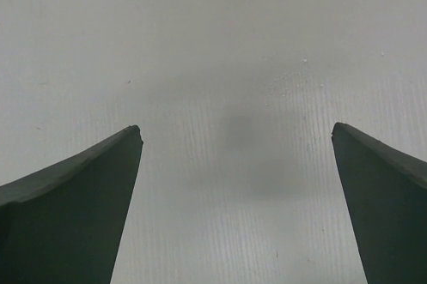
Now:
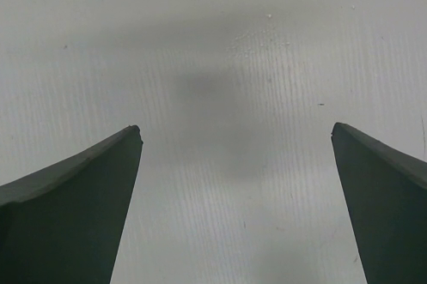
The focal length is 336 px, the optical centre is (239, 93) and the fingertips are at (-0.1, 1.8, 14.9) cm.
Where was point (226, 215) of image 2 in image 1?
[260, 243]
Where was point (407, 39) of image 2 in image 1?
out of view
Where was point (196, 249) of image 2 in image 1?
[230, 274]
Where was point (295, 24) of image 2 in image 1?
[329, 68]
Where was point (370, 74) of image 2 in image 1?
[400, 115]
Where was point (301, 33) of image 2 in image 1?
[334, 77]
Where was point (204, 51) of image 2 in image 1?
[245, 90]
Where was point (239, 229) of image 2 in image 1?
[271, 258]
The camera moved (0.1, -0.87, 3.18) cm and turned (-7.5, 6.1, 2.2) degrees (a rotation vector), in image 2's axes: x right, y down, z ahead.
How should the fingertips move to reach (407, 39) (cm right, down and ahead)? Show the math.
In image 1: out of view, so can't triangulate
Depth ≈ 27.8 cm
Right of the camera ≈ 14.1 cm
Down from the camera ≈ -4.5 cm
From the fingertips = (right, down, depth) - fingertips = (14.1, -4.5, 27.8) - (-0.1, 1.8, 14.9) = (14.2, -6.3, 12.9) cm
Between the fingers? no
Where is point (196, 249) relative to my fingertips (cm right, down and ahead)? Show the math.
In image 1: (230, 274)
Lens distortion: small
Corrected for the turn = (230, 274) rotated by (7.5, -6.1, -2.2) degrees = (201, 223)
Parallax in y = 223 - 249 = -26 px
Pixels from centre = 223 - 93 = 130 px
Depth = (focal length * move down - pixels from centre * move ahead) / parallax = (336 * (-0.87) - 130 * 3.18) / (-26) = (-292.32 - 413.4) / (-26) = -705.72 / (-26) = 27.1 cm
Right of the camera = (x - centre x) * depth / focal length = (196 - 239) * 27.1 / 336 = -3.5 cm
Down from the camera = (y - centre y) * depth / focal length = (249 - 93) * 27.1 / 336 = 12.6 cm
From the fingertips = (right, down, depth) - fingertips = (-3.5, 12.6, 27.1) - (-0.1, 1.8, 14.9) = (-3.4, 10.8, 12.2) cm
Between the fingers? no
